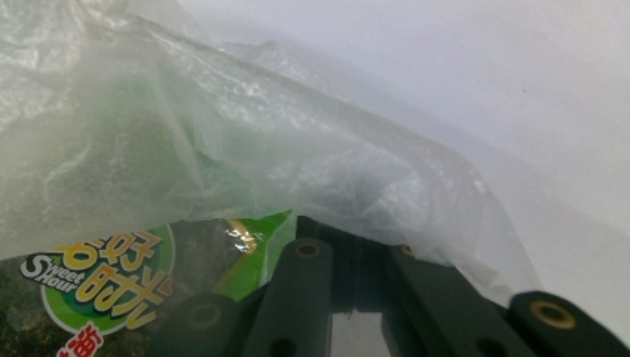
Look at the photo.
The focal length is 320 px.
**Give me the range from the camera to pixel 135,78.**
About 0.170 meters.

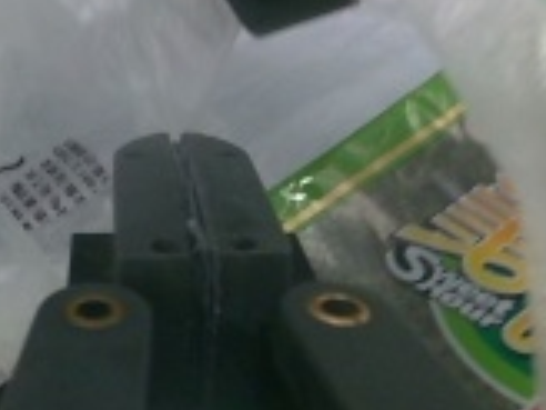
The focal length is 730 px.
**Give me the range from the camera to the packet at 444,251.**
About 0.163 meters.

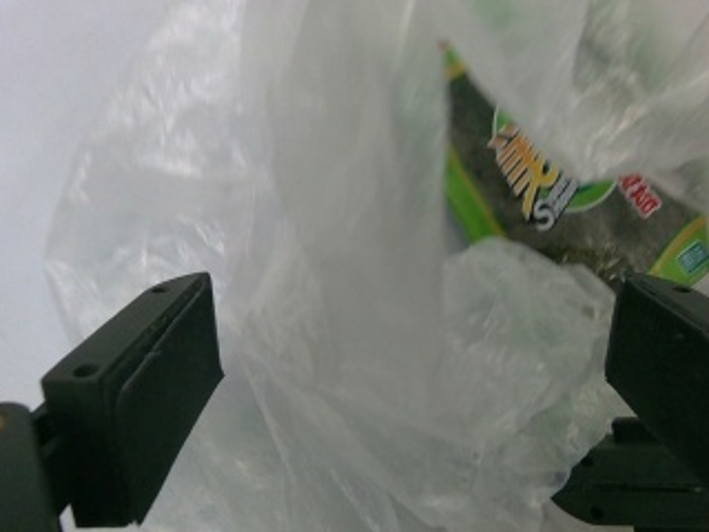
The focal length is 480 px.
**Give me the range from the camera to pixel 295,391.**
About 0.124 meters.

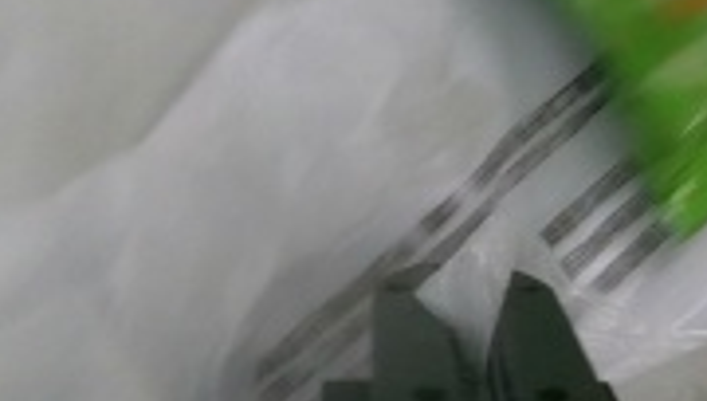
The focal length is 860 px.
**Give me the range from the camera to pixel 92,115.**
About 0.104 meters.

